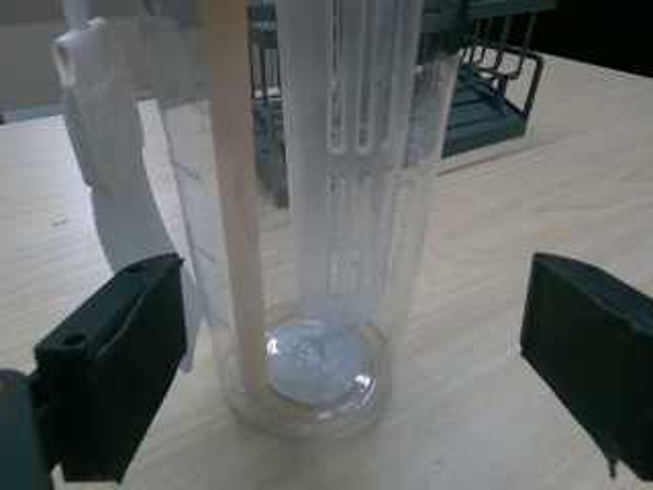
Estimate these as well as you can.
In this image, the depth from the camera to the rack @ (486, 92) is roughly 36.7 centimetres.
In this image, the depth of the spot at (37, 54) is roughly 128.9 centimetres.
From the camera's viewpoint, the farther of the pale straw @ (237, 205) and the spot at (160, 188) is the spot at (160, 188).
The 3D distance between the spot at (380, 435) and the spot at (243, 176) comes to 10.6 centimetres.
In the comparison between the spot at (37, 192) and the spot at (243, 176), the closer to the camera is the spot at (243, 176).
